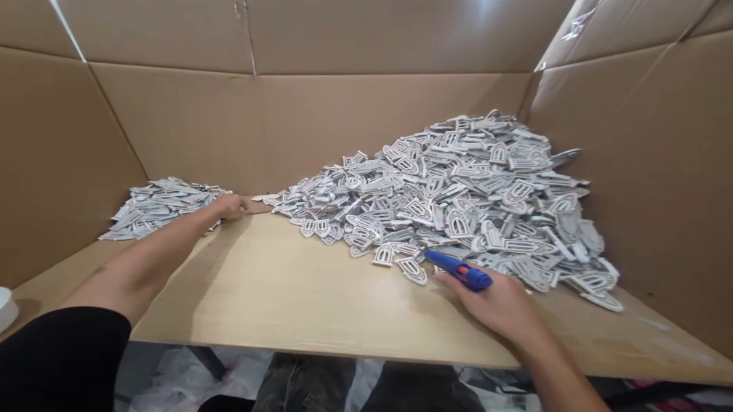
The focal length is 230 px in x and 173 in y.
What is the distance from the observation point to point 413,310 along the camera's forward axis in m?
0.361

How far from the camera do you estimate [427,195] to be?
569 millimetres

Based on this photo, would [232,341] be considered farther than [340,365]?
No

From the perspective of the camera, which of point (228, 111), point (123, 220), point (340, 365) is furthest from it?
point (228, 111)

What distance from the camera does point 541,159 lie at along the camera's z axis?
60.0cm

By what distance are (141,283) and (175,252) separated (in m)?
0.069

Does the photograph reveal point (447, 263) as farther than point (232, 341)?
Yes

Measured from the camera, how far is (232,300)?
0.318 metres

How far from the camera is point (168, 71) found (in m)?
0.490

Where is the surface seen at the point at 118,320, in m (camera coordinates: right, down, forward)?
(-0.225, 0.140, 0.158)

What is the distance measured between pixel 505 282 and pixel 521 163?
388mm

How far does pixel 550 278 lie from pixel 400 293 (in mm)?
259

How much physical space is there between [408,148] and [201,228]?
562 mm

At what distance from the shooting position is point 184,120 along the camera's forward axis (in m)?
0.562

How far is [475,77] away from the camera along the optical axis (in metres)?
0.715

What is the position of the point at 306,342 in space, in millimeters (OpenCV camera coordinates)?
(-78, 239, 276)

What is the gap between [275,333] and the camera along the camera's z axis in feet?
0.914

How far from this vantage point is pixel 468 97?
0.727 metres

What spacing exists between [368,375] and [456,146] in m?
0.972

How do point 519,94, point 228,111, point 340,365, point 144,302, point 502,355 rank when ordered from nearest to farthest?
point 144,302, point 502,355, point 340,365, point 228,111, point 519,94

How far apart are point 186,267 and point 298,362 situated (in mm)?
302

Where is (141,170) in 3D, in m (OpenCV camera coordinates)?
(-0.634, -0.139, 0.545)

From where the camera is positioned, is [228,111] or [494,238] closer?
[494,238]
